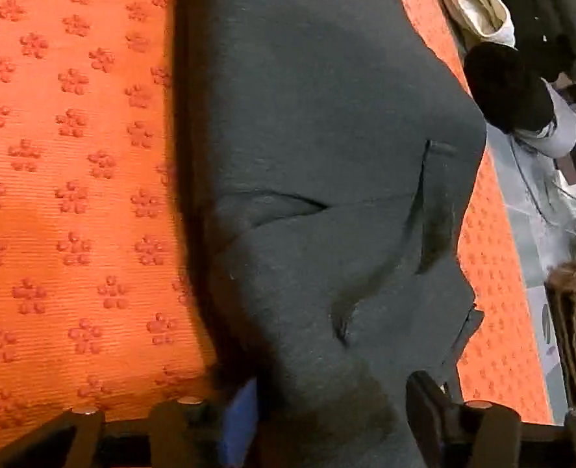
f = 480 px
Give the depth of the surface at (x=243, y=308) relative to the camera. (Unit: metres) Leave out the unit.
0.141

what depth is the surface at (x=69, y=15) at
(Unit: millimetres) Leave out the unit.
162

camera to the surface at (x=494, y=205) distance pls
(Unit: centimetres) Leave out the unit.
45.2

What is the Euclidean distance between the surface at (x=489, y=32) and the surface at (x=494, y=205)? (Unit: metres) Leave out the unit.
0.250

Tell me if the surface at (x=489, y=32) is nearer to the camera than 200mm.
no

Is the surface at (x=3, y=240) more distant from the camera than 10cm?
yes

